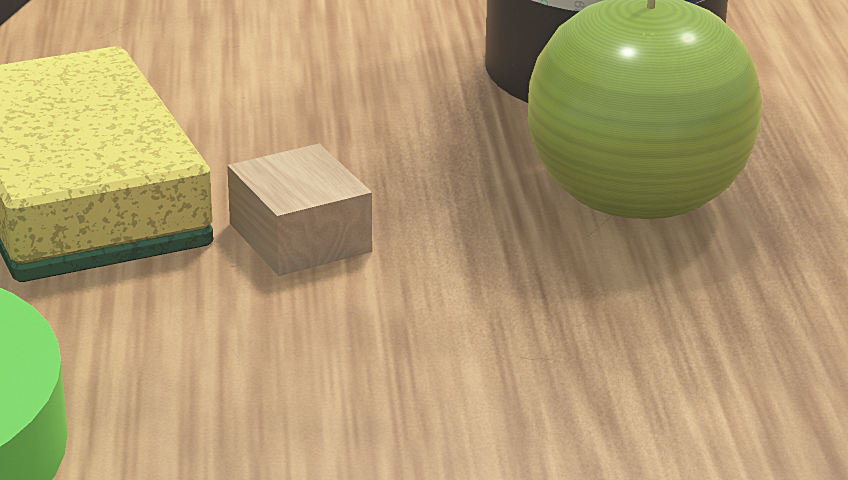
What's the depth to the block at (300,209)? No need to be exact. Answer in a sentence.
Relative to the camera, the block at (300,209) sits at a depth of 25 inches.
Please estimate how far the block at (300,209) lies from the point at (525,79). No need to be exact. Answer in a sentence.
The distance of the block at (300,209) from the point at (525,79) is about 6 inches.
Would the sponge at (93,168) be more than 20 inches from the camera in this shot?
yes
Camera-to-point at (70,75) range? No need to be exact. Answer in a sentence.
The point at (70,75) sits 27 inches from the camera.
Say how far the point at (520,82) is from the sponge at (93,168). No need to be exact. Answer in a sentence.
The 3D distance between the point at (520,82) and the sponge at (93,168) comes to 7 inches.
